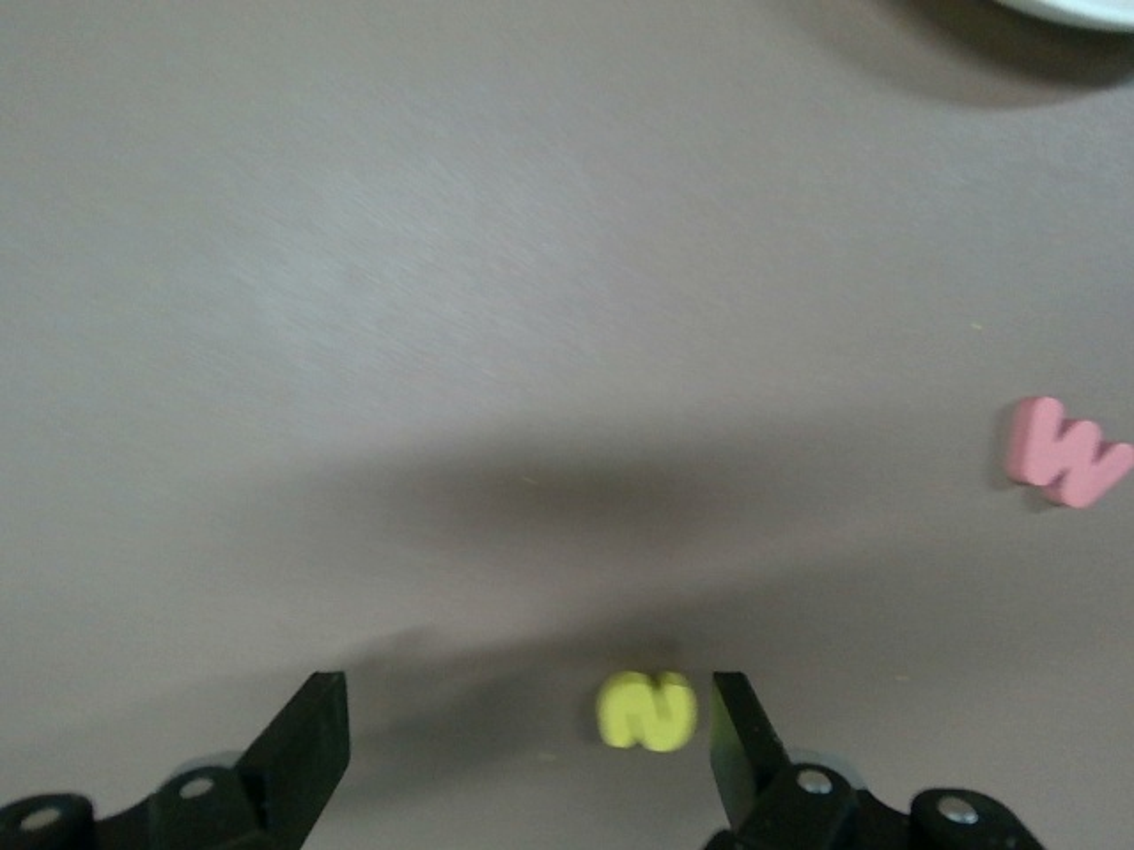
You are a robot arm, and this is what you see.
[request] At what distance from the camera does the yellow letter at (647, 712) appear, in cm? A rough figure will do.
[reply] That's 18 cm.
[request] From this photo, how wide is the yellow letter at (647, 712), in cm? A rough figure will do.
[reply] 2 cm wide.
